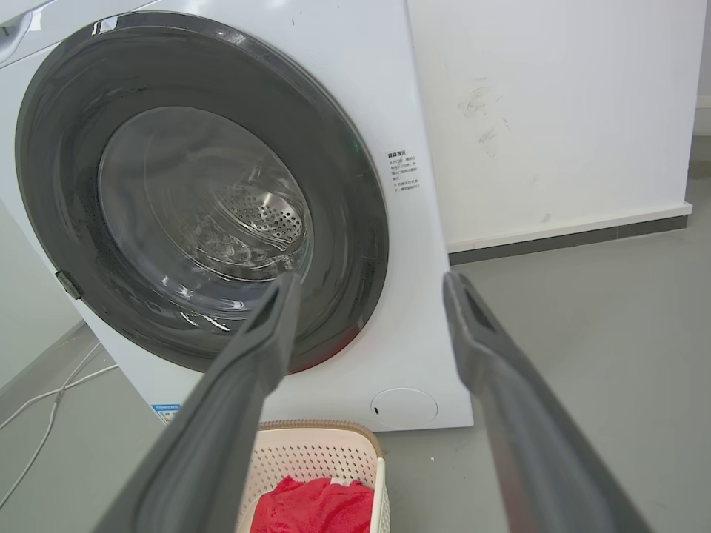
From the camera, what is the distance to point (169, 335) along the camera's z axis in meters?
0.58

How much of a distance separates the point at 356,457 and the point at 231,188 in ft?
1.49

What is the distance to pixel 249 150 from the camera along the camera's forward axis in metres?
0.48

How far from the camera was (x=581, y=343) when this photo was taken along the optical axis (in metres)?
0.76

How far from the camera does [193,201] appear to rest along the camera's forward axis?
54.1 centimetres

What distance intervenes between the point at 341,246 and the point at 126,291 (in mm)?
353

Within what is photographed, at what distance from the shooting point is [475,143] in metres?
0.95

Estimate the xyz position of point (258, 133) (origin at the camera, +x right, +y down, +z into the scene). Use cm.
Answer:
(-10.8, -14.7, 40.7)

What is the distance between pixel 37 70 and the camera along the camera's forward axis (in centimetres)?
39.4

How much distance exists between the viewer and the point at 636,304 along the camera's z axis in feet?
2.66

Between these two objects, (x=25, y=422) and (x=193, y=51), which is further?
(x=25, y=422)

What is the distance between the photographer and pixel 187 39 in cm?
34.6

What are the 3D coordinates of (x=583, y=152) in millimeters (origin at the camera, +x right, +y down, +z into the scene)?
(596, -298, 932)

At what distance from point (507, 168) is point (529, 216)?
0.16 metres

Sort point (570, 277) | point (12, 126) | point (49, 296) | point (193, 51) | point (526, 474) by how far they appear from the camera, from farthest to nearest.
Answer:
point (49, 296) > point (570, 277) > point (12, 126) > point (193, 51) > point (526, 474)

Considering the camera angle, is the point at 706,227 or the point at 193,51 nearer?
the point at 193,51

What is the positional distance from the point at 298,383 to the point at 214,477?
59.6cm

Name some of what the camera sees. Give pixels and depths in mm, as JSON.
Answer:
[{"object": "door", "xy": [57, 149], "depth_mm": 445}]
